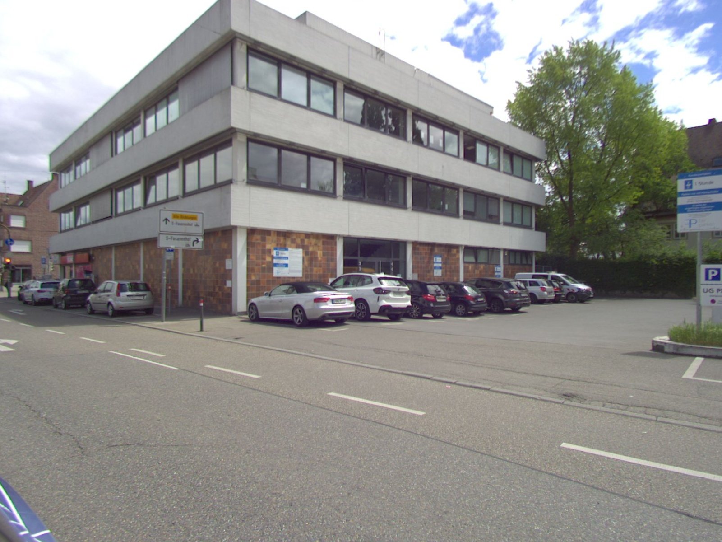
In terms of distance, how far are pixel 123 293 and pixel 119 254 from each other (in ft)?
37.4

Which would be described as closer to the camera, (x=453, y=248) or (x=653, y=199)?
(x=453, y=248)

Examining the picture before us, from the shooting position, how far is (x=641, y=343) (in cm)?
1024

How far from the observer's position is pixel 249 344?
10.7 m

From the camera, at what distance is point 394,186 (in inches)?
1099

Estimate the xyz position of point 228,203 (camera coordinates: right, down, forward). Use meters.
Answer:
(-5.00, -2.47, 16.94)

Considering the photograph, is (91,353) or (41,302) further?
(41,302)

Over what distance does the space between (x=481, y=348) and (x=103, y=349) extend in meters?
8.26

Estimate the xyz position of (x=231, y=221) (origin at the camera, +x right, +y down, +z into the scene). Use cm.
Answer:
(-487, -180, 1692)

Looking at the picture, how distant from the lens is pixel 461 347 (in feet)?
32.4

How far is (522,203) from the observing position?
35073 mm

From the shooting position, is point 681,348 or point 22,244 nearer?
point 681,348

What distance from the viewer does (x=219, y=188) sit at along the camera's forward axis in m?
18.7

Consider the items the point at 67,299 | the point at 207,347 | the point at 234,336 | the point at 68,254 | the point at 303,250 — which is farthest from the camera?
the point at 68,254

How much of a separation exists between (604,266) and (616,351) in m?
31.3

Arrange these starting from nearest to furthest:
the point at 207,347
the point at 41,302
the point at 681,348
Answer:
the point at 681,348 → the point at 207,347 → the point at 41,302

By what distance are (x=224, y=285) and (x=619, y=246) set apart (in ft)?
109

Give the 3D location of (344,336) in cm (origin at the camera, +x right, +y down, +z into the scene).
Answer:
(-41, 166, 1177)

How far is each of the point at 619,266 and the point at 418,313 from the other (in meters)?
25.5

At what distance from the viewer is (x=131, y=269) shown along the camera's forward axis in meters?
26.3

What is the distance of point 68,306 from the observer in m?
22.7

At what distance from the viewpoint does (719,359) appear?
8040mm

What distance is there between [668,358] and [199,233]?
46.5 ft
